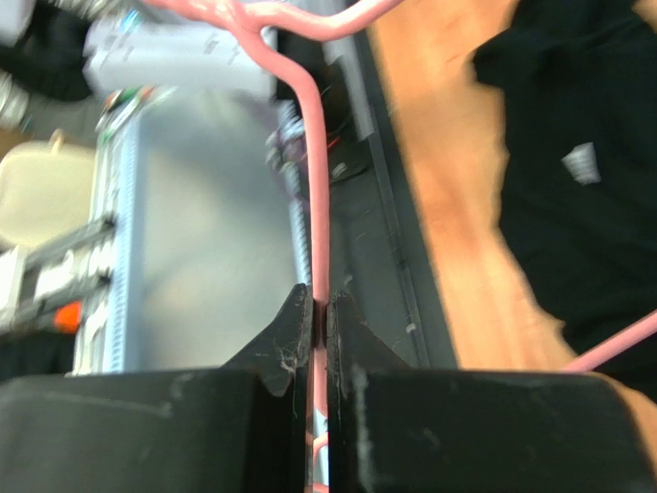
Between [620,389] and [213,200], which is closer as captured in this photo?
[620,389]

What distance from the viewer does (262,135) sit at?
2.236 ft

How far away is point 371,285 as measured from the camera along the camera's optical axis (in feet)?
1.67

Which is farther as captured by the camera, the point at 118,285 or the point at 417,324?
the point at 118,285

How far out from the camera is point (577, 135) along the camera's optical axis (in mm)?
379

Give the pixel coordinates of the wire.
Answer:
[316,205]

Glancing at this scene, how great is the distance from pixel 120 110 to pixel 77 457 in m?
1.05

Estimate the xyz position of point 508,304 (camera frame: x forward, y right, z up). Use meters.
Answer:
(0.431, 0.176, -0.056)

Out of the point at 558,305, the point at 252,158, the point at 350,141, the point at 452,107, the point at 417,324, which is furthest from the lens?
the point at 252,158

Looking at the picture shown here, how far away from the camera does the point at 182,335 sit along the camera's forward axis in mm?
637

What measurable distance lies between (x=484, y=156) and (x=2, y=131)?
2.73 m

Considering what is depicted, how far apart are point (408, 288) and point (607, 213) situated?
0.690 feet

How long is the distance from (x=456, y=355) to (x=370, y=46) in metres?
0.45

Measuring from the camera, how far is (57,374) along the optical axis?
0.77 meters

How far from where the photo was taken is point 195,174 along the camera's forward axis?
740 mm

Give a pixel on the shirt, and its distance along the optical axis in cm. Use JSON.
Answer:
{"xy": [655, 155], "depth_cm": 35.4}

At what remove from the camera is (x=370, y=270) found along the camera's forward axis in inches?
20.35

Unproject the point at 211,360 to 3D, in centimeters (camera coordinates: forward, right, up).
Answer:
(59.5, -15.9, -15.4)

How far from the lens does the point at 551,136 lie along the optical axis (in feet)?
1.27
